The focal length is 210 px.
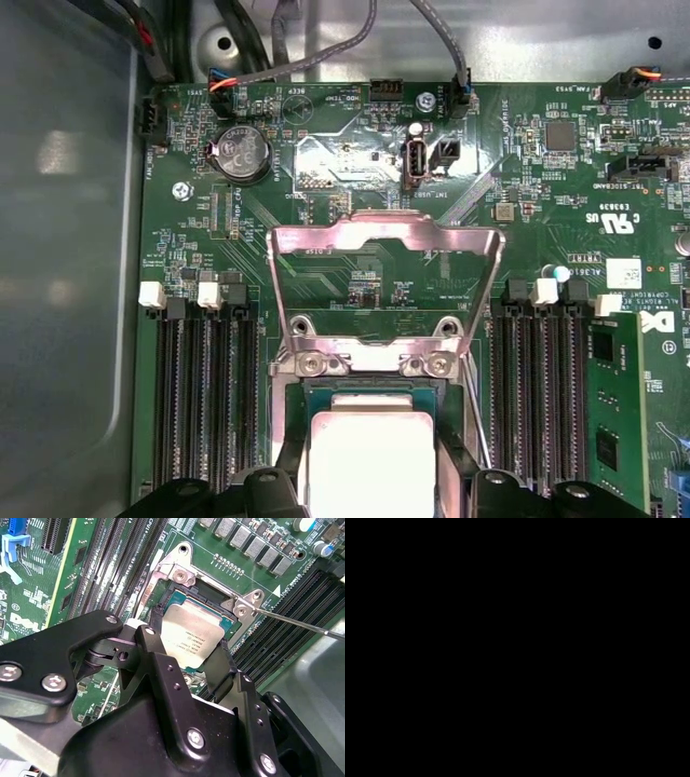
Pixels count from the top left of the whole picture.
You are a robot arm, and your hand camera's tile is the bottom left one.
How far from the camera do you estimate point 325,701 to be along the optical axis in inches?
5.48

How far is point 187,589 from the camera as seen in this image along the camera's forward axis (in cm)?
13.4

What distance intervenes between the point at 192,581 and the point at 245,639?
61 mm

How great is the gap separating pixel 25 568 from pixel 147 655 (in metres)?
0.104

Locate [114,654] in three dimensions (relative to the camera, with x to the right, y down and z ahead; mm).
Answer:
(-28, 4, 104)

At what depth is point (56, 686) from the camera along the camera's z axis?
0.062 metres

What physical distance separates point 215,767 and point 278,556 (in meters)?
0.114

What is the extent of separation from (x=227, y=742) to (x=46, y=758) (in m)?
0.057

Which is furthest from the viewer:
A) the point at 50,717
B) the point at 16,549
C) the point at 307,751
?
the point at 16,549

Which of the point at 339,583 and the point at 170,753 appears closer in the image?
the point at 170,753

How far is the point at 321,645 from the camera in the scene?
15.8 cm

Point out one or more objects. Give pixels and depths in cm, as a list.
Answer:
- cpu (194, 631): 14.3 cm
- thin locking lever (302, 623): 14.5 cm

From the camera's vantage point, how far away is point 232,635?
0.509 feet

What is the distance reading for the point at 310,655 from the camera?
0.163 metres

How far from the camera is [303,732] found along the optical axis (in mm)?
97

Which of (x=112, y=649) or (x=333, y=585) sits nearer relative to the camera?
(x=112, y=649)

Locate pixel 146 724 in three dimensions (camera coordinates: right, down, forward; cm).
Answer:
(-0.8, 2.4, 6.6)

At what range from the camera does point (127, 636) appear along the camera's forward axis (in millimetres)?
109
